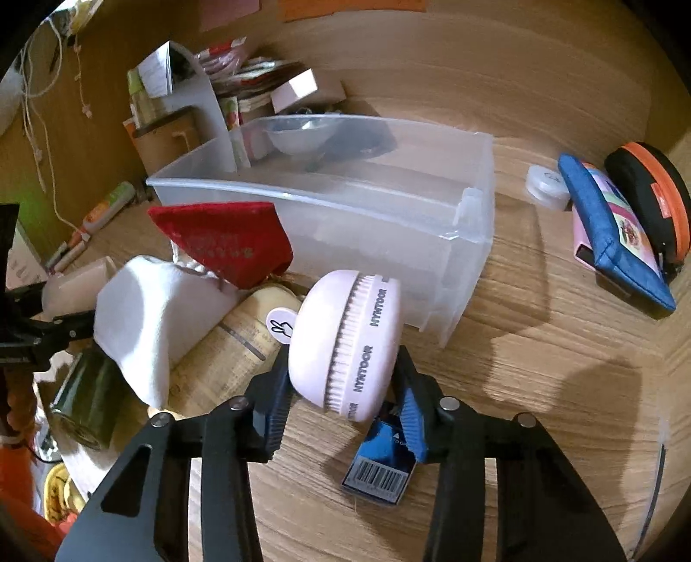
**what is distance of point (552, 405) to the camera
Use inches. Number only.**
4.2

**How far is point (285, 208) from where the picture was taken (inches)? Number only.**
5.1

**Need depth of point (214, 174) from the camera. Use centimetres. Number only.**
23.7

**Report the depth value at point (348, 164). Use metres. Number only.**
0.265

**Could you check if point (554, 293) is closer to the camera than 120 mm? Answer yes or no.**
no

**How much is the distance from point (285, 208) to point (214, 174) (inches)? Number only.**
6.6

